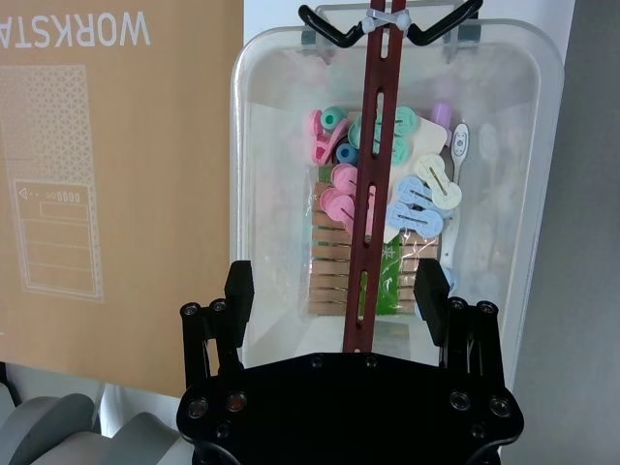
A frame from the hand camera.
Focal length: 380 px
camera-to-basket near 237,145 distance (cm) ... 26.2
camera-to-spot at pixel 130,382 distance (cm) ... 55.7
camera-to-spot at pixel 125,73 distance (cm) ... 47.1
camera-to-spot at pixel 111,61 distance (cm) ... 47.2
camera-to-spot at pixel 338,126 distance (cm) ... 36.0
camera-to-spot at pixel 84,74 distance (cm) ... 48.3
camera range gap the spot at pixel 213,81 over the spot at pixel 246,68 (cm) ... 19.5
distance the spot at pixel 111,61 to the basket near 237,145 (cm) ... 32.7
